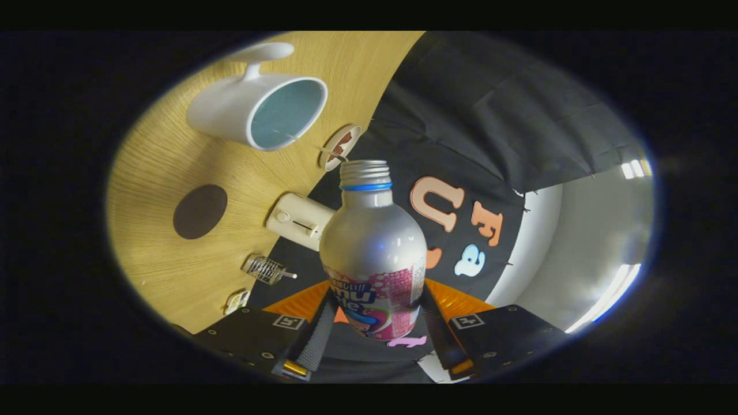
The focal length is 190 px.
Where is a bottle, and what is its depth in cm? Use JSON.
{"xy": [372, 241], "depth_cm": 9.4}
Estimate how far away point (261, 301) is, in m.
0.689
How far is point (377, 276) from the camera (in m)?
0.095
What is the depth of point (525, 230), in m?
1.187
